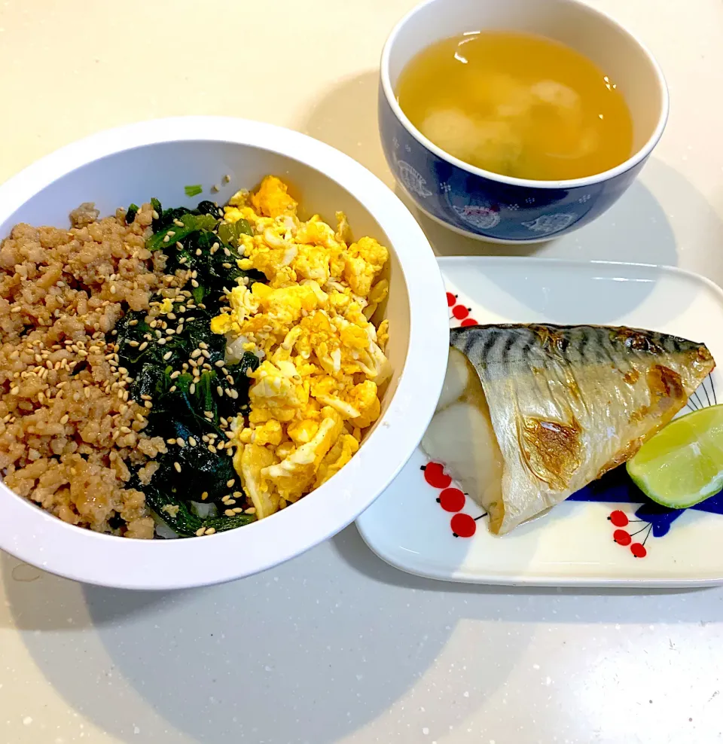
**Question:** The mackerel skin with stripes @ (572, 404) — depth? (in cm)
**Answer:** 36.0 cm

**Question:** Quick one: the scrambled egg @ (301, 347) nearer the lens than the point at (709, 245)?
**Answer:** yes

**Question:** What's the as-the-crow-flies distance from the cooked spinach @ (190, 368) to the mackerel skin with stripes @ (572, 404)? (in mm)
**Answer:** 154 mm

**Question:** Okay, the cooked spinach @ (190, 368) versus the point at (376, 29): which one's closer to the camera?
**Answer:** the cooked spinach @ (190, 368)

